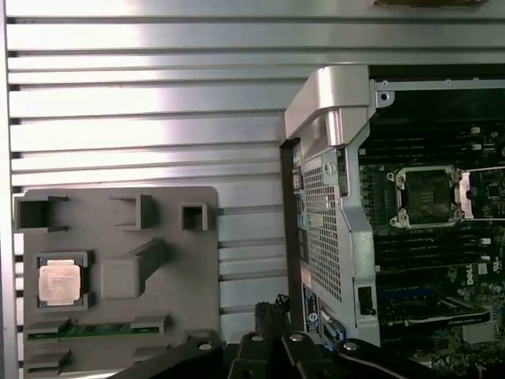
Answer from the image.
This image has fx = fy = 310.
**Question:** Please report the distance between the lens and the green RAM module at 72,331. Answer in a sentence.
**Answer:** It's roughly 33.6 cm from the lens.

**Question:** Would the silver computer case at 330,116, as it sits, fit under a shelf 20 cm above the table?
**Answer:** Yes

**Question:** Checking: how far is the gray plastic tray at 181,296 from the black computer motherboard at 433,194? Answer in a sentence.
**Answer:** My estimate is 32.9 cm.

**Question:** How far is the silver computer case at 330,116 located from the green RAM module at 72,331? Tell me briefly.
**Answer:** Just about 34.4 cm.

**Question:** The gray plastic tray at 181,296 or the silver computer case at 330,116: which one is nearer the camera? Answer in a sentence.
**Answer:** The closer one is the silver computer case.

